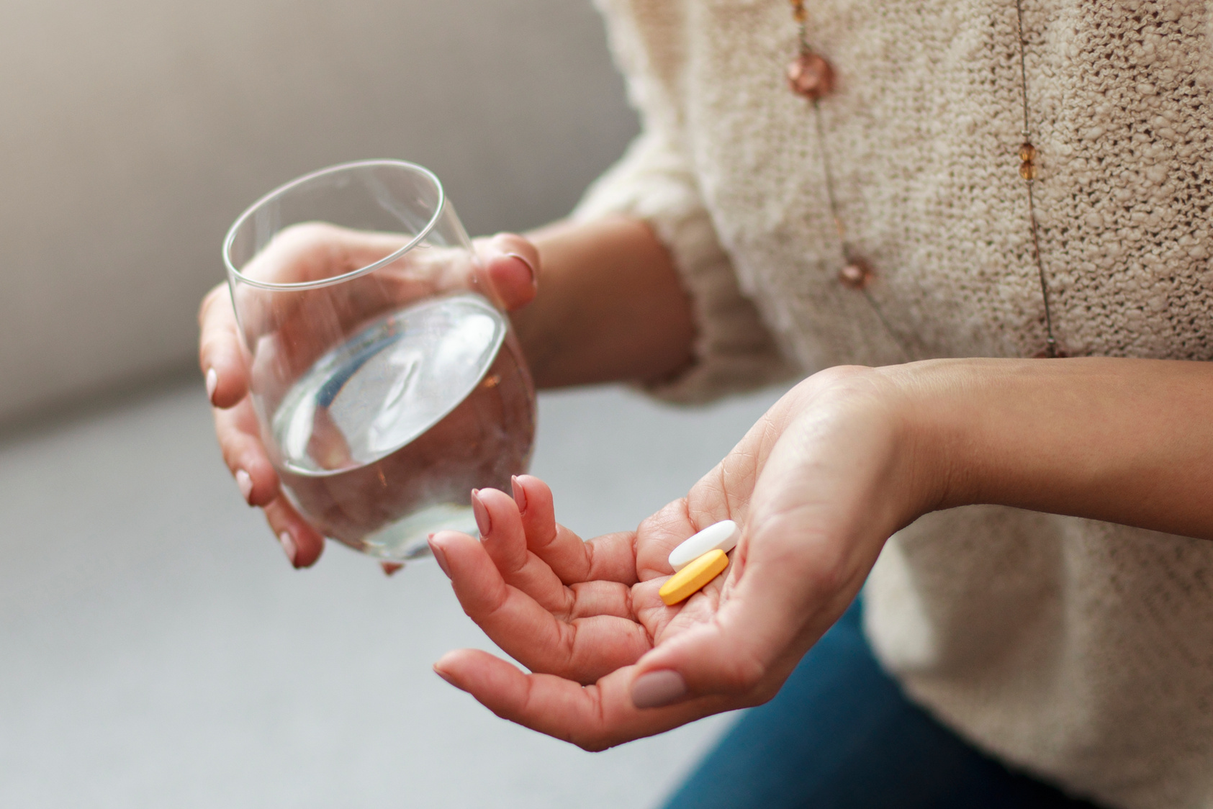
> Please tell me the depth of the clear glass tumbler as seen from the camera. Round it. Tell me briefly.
The distance from the camera to the clear glass tumbler is 39 centimeters.
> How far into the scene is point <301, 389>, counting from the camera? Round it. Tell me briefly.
Point <301, 389> appears at a camera distance of 39 centimeters.
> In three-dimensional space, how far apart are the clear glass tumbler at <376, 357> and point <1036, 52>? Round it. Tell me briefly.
The 3D distance between the clear glass tumbler at <376, 357> and point <1036, 52> comes to 22 centimeters.
